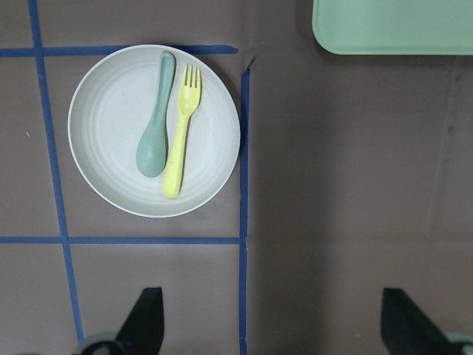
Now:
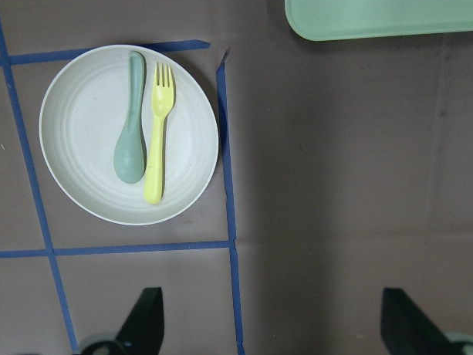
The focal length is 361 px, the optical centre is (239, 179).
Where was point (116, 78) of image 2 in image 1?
[145, 75]
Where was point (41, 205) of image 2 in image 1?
[60, 193]
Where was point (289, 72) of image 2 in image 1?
[310, 81]
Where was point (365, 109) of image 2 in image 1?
[378, 120]
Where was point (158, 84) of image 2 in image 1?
[186, 84]
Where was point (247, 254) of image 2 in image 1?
[256, 252]
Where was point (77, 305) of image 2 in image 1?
[86, 293]
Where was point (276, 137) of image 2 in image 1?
[293, 142]
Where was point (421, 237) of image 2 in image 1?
[422, 244]
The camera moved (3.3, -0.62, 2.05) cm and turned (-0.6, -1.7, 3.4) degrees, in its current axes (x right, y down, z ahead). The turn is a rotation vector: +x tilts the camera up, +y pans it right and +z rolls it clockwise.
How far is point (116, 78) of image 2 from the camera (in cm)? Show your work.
Match in image 1: (145, 75)
Lens distortion: small
Corrected for the turn = (145, 75) rotated by (0.6, 1.7, -3.4) degrees = (150, 77)
Disparity in x = 150 − 116 = 34 px
Pixels from centre = 150 − 239 = -89 px
Depth = (focal length × move right − pixels from centre × move ahead) ÷ disparity = (361 × 3.3 − (-89) × 2.05) ÷ 34 = (1191.3 − (-182.45)) ÷ 34 = 1373.75 ÷ 34 = 40.4 cm
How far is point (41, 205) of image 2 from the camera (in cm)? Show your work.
Match in image 1: (60, 193)
Lens distortion: small
Corrected for the turn = (60, 193) rotated by (0.6, 1.7, -3.4) degrees = (74, 199)
Disparity in x = 74 − 41 = 33 px
Pixels from centre = 74 − 239 = -165 px
Depth = (focal length × move right − pixels from centre × move ahead) ÷ disparity = (361 × 3.3 − (-165) × 2.05) ÷ 33 = (1191.3 − (-338.25)) ÷ 33 = 1529.55 ÷ 33 = 46.4 cm
